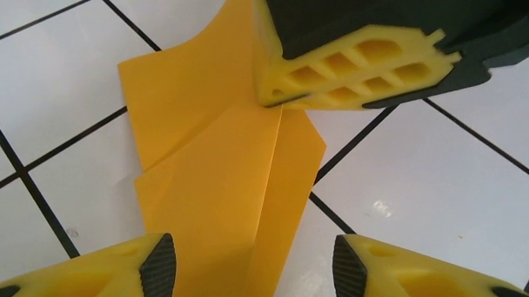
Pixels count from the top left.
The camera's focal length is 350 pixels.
(1) In order to align with the thin orange-yellow paper sheet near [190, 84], should the arm translate left or right?
Solution: Confirmed: left.
(2) What is the depth value of the thin orange-yellow paper sheet, in inches?
Solution: 7.9 inches or so.
